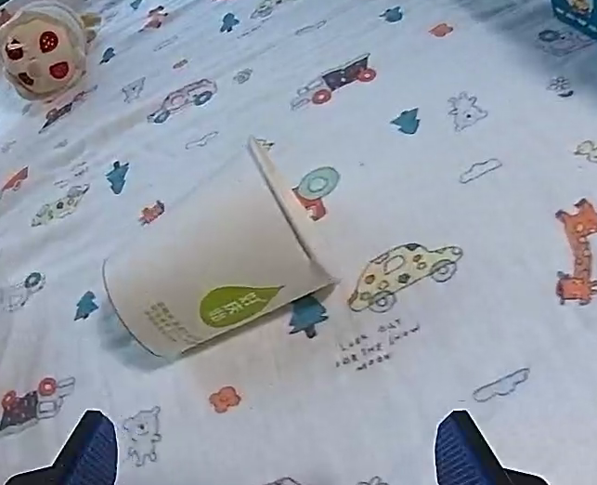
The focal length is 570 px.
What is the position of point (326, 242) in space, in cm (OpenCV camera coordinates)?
(1.3, 0.0, 26.6)

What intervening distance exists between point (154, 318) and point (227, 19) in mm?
307

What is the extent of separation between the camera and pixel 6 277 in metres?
0.348

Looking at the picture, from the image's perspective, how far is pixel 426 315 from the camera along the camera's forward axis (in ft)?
0.736

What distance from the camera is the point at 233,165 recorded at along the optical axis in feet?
0.753

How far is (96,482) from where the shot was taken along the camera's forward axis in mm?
101

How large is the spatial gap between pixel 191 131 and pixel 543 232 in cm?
22.9

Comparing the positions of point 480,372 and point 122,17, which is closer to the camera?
point 480,372

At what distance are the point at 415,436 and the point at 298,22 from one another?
1.017 feet

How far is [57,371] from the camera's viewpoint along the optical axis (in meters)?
0.280

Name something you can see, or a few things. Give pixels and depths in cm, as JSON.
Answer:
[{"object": "cartoon-print cloth", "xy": [460, 386], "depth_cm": 20.0}]

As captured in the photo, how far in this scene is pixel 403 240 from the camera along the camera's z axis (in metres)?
0.251

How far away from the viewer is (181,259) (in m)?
0.217

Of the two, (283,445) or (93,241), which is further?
(93,241)

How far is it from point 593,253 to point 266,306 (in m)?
0.135

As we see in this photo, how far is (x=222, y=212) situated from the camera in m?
0.217

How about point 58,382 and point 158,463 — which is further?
point 58,382

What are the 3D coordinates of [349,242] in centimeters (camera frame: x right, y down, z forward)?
(2.3, 0.0, 26.1)
